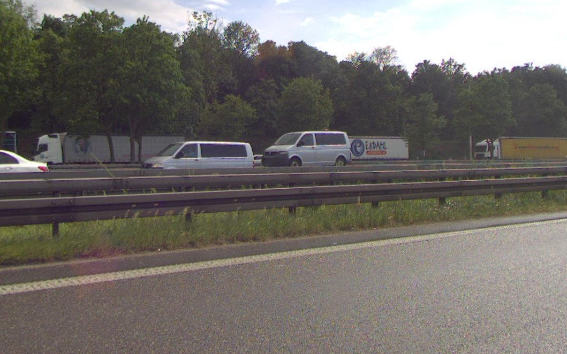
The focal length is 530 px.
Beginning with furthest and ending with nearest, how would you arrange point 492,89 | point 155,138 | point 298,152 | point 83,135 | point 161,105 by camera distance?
point 492,89, point 155,138, point 83,135, point 161,105, point 298,152

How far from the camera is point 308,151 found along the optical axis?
26.1 metres

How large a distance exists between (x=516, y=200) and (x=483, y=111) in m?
54.9

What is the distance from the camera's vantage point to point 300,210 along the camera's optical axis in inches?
353

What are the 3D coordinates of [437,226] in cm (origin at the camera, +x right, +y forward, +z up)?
(242, 902, -76)

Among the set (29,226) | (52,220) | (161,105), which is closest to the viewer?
(52,220)

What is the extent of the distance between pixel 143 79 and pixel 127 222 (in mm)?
32738

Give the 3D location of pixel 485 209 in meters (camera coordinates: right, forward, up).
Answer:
(4.03, 11.44, -0.62)

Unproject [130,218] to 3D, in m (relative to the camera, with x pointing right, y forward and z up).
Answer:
(-2.06, 6.94, -0.54)

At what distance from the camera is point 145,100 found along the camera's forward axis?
134ft

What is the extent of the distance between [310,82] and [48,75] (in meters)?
29.0

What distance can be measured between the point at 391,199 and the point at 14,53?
32845 millimetres

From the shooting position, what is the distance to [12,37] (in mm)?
33835

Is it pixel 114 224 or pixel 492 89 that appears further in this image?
pixel 492 89

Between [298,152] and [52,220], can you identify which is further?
[298,152]

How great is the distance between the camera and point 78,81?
38.7m

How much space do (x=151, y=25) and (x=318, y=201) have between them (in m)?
33.8

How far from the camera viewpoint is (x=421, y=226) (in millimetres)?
10028

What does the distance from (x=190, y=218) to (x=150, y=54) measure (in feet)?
107

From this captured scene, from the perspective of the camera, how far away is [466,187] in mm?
11688

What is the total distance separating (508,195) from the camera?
12664 millimetres

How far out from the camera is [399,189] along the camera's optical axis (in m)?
10.4
